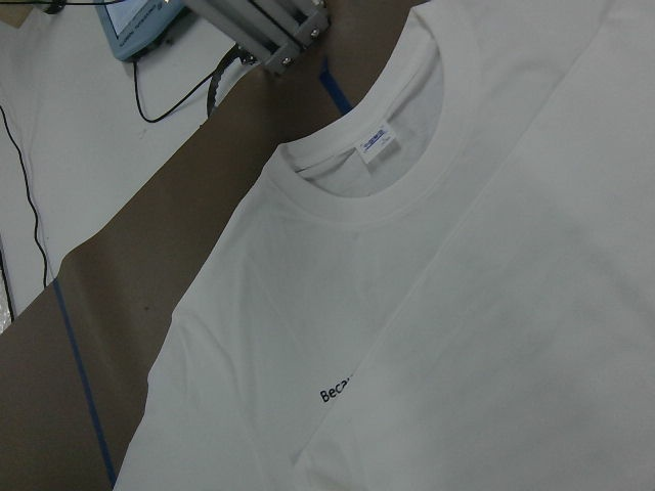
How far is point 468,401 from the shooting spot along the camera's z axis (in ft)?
1.03

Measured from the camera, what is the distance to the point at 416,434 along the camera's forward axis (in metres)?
0.33

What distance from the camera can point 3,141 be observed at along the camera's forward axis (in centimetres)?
86.8

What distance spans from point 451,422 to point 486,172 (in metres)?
0.17

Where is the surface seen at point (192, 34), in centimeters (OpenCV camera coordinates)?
(-18.5, -28.6, 64.4)

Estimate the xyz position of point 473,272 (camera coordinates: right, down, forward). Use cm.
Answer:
(9.8, 1.9, 32.1)

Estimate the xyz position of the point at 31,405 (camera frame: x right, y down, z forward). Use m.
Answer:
(-0.352, 0.191, 0.557)

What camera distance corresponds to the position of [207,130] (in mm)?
463

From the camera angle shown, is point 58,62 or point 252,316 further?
point 58,62

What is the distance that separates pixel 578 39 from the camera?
30.5 cm

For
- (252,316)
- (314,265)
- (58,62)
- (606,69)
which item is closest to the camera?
(606,69)

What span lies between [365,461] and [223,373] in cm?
14.9

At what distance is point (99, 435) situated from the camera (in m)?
0.49

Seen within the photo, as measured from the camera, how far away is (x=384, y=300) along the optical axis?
1.153 feet

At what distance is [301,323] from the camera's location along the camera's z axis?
1.265 feet

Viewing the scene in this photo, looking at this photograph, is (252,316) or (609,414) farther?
(252,316)

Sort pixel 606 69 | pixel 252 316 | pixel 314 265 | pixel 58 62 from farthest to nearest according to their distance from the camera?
pixel 58 62 > pixel 252 316 > pixel 314 265 > pixel 606 69

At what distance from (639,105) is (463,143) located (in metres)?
0.11

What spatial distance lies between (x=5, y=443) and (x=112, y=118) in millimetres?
462

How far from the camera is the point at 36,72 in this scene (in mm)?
841

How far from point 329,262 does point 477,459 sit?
0.17 m

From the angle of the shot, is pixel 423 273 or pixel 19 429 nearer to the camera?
pixel 423 273

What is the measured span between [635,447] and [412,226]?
0.616 ft
